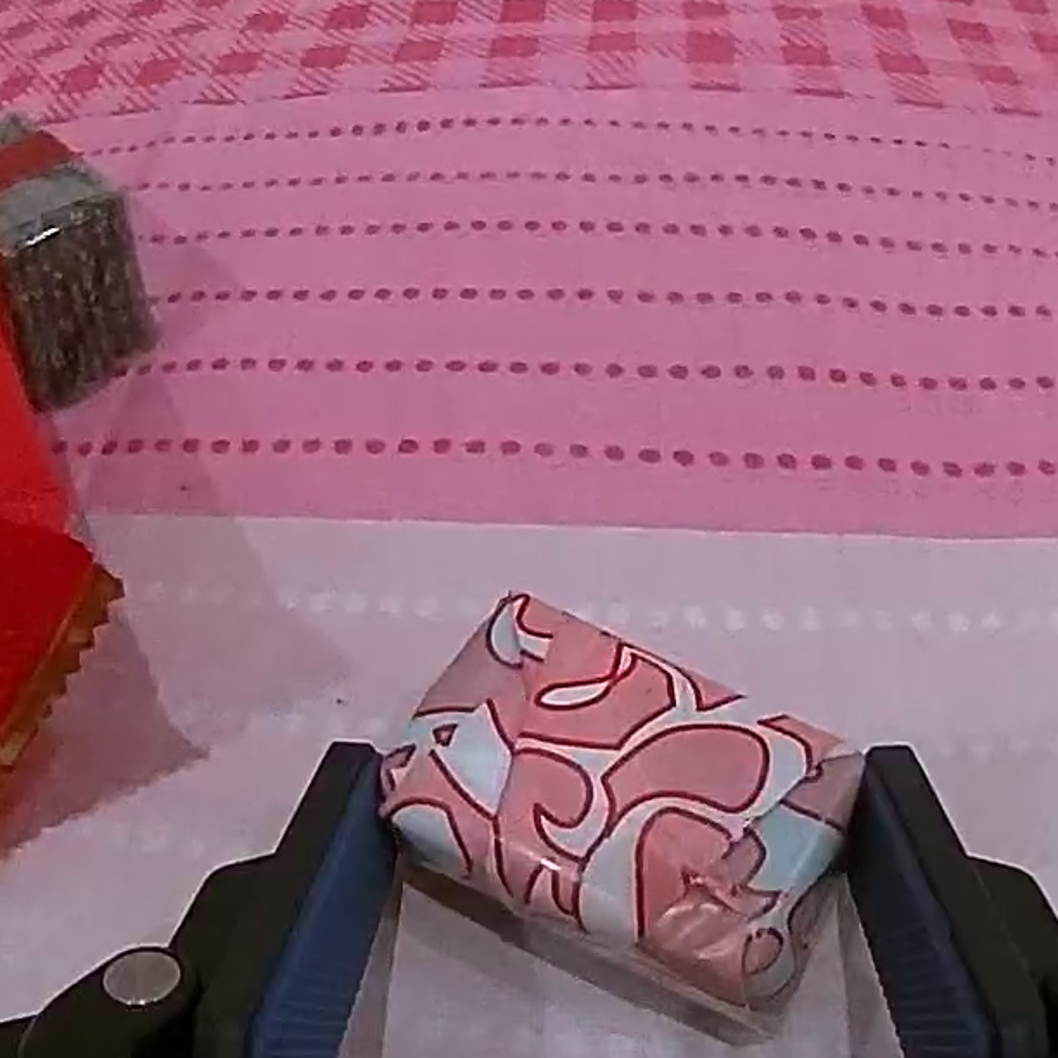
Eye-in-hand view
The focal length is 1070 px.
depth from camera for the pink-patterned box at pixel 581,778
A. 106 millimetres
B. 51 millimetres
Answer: A
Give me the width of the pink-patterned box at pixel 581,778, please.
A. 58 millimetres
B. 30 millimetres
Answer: B
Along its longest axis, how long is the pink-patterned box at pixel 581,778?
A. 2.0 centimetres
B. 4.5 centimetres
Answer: B
